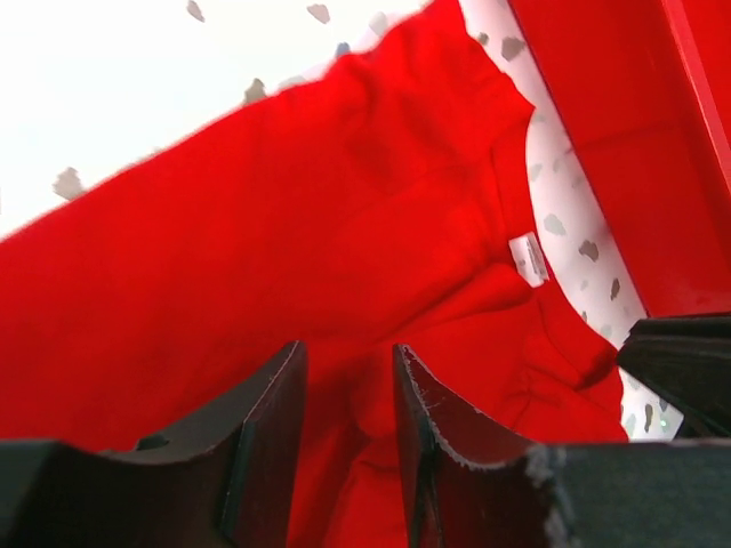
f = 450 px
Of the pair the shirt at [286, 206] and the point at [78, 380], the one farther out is the shirt at [286, 206].
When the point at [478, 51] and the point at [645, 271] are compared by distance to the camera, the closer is the point at [478, 51].
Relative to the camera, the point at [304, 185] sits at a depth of 17.2 centimetres.
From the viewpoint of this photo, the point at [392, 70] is 17.1 centimetres away.
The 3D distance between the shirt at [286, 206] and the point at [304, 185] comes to 1.1 centimetres.
